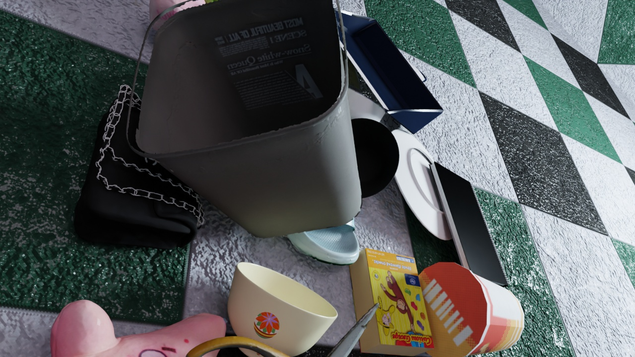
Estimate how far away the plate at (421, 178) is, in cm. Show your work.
Edges: (405, 131), (430, 232)
True span ~ 17.8 cm
Span in pixels = sqrt((430 - 405)**2 + (232 - 131)**2) = 104 px
Focal length ~ 460 px
Depth = focal length * true span / span in pixels = 460 * 17.8 / 104 = 78.7 cm
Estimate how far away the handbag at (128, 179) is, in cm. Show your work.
Edges: (127, 85), (127, 246)
True span ~ 17.1 cm
Span in pixels = 246 - 85 = 161 px
Depth = focal length * true span / span in pixels = 460 * 17.1 / 161 = 48.9 cm
